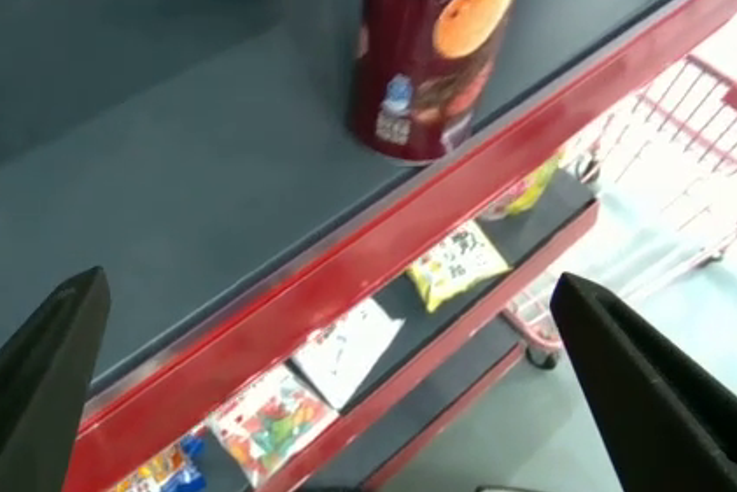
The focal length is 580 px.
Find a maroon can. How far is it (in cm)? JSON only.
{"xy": [429, 35], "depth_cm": 24.1}
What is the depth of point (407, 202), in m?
0.29
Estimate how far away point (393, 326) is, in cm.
70.9
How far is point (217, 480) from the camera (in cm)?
62.2
